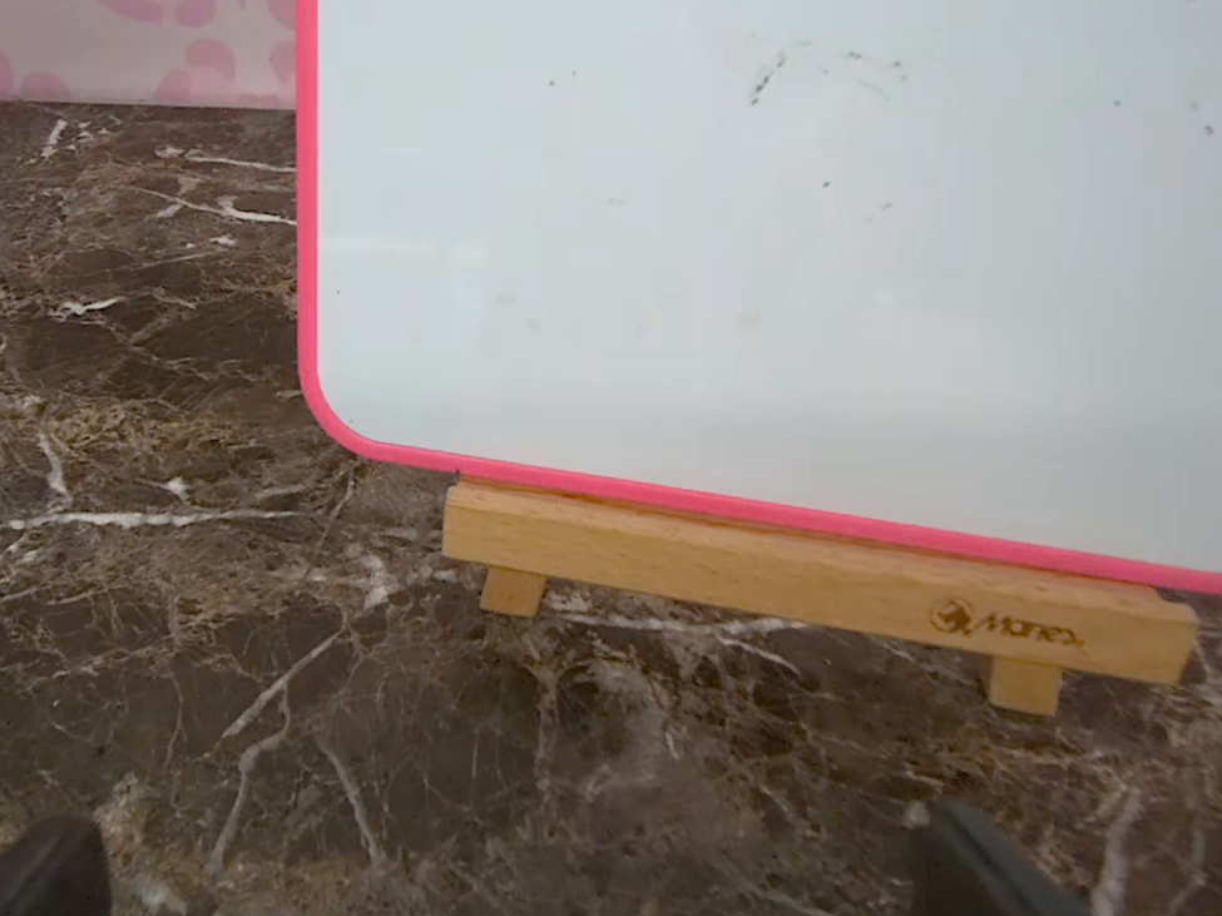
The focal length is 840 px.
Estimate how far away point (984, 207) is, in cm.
20.6
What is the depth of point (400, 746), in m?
0.251
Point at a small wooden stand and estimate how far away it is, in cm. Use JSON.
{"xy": [807, 579], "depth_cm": 22.2}
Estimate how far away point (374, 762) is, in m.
0.247
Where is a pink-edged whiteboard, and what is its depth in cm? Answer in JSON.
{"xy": [925, 83], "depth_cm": 20.0}
